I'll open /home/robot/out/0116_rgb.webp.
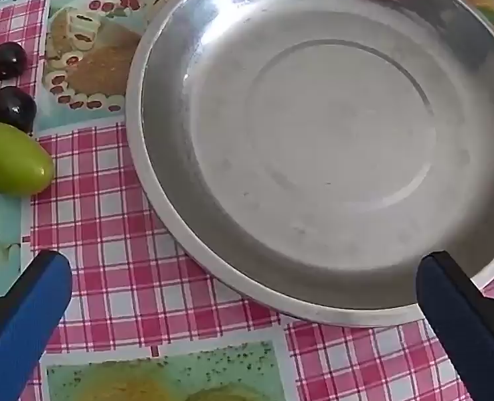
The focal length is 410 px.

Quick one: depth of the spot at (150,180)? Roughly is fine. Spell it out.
Eighteen centimetres.

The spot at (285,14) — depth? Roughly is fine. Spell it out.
Twenty-five centimetres.

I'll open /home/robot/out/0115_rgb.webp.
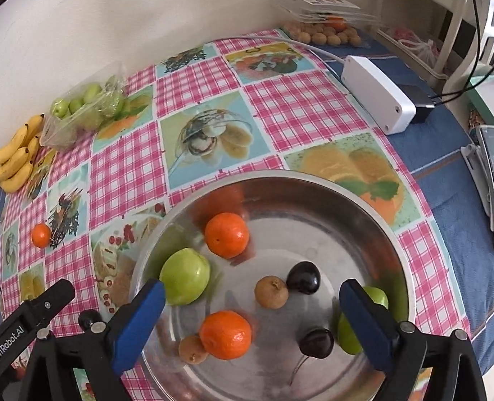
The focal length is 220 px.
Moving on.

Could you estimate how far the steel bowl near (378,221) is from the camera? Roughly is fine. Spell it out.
Fifteen centimetres.

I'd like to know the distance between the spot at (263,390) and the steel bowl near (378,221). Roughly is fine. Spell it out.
Seventeen centimetres.

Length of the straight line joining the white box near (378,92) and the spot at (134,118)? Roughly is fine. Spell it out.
Thirty-three centimetres.

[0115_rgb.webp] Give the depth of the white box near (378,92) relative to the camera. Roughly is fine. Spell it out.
Twenty centimetres.

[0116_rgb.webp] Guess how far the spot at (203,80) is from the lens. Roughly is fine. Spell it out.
Twenty-three centimetres.

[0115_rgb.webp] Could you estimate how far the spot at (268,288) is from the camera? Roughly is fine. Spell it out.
Fifteen centimetres.

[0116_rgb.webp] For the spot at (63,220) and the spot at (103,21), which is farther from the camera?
The spot at (103,21).

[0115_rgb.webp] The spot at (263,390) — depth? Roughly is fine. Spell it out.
Fourteen centimetres.

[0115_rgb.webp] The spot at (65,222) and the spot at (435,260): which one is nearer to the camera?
The spot at (435,260).

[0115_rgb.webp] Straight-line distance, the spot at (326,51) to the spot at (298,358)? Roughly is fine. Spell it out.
Forty-four centimetres.

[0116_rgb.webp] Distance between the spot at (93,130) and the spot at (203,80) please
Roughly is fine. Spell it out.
Seven centimetres.

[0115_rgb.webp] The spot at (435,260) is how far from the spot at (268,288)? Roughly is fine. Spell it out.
Seventeen centimetres.

